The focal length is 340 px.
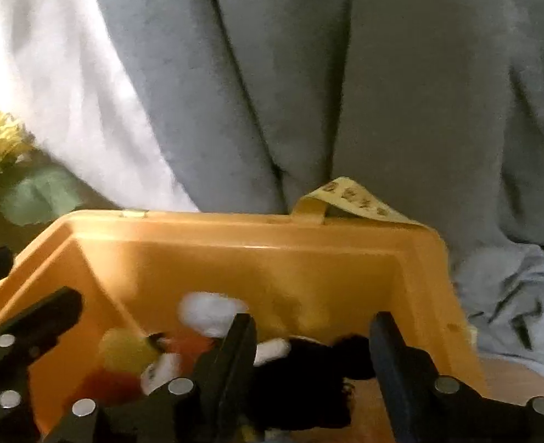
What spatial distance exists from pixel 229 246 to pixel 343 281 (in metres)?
0.08

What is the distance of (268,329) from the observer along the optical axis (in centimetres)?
26.1

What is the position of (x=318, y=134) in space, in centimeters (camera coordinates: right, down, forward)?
(3.3, -6.3, 23.6)

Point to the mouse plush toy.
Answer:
(302, 376)

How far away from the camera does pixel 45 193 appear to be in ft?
0.90

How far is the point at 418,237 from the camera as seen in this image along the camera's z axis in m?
0.20

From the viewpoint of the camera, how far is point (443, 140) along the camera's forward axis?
192 mm

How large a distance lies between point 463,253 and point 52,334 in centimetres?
29.9

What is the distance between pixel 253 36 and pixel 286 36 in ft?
0.07

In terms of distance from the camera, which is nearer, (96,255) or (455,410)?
(455,410)

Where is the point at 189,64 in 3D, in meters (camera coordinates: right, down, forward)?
(-0.057, -0.105, 0.206)

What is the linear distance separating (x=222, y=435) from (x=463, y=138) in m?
0.21

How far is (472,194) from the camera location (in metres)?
0.21

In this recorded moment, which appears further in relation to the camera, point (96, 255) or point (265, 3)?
point (96, 255)

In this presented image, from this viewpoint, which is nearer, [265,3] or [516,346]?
[265,3]

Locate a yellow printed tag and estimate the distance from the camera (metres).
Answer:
[351,197], 0.202 metres

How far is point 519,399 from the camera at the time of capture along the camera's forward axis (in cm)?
21.4

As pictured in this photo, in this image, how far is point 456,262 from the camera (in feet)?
0.88

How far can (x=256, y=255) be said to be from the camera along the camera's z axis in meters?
0.23
